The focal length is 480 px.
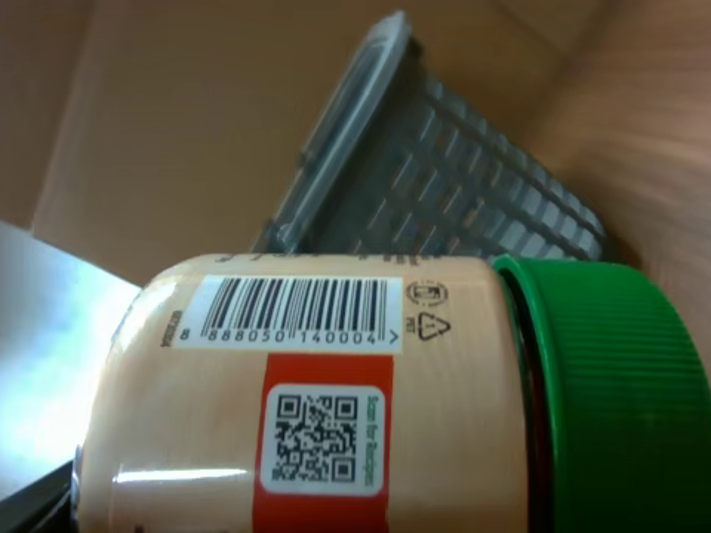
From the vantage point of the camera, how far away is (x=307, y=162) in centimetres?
58.9

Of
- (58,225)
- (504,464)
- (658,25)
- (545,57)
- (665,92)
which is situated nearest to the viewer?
(504,464)

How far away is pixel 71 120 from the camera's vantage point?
76.3cm

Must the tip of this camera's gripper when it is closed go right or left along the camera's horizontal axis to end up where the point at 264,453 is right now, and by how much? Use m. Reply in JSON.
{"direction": "left", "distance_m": 0.017}

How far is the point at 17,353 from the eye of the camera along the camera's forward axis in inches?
97.09

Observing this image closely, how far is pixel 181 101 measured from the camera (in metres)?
0.745

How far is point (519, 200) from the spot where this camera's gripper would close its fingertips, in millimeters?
310

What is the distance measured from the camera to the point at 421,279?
0.077 m

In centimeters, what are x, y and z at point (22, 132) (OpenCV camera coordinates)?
(-51.5, -20.9, 77.4)

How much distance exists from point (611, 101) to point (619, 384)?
0.585m

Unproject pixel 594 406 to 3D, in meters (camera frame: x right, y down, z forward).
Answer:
(0.031, 0.018, 0.061)

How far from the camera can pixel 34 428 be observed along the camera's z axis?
264.1 centimetres

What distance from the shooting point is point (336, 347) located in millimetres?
68

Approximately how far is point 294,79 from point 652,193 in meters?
0.522

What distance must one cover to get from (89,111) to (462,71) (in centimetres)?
57.3

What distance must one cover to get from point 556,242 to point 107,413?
376 millimetres

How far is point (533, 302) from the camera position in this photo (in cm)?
7.1

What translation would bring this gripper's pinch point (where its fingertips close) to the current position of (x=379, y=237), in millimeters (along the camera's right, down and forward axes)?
(13, -56, 263)

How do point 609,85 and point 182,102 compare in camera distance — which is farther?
point 182,102

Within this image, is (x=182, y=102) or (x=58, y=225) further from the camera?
(x=58, y=225)

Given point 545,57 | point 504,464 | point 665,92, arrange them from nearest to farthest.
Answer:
point 504,464, point 665,92, point 545,57

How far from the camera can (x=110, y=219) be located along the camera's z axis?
845mm

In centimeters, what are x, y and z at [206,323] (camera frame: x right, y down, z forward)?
(-2.2, 0.8, 7.2)

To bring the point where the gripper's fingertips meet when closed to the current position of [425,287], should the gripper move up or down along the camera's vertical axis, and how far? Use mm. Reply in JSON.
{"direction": "up", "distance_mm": 31}

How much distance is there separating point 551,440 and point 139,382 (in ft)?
0.182

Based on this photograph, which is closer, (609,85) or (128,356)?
(128,356)
